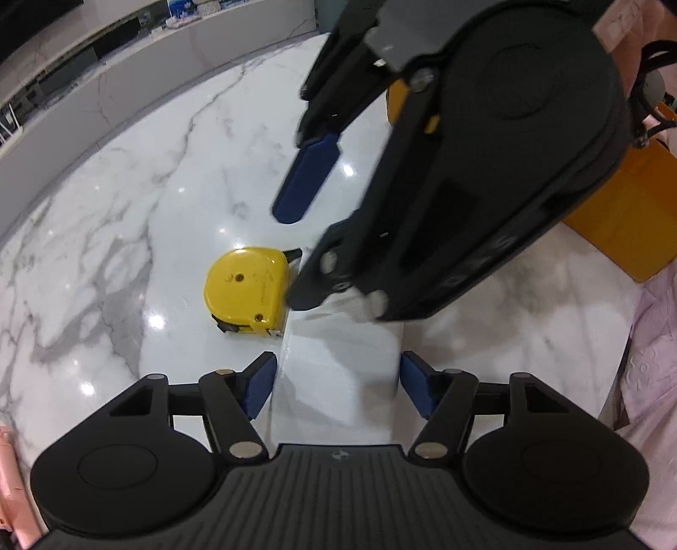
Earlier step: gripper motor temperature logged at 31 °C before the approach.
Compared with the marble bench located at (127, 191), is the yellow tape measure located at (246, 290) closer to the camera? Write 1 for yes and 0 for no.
1
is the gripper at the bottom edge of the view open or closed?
open
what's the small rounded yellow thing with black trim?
a tape measure
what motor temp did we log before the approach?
The gripper motor was logged at 31 °C.
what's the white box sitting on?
the marble table
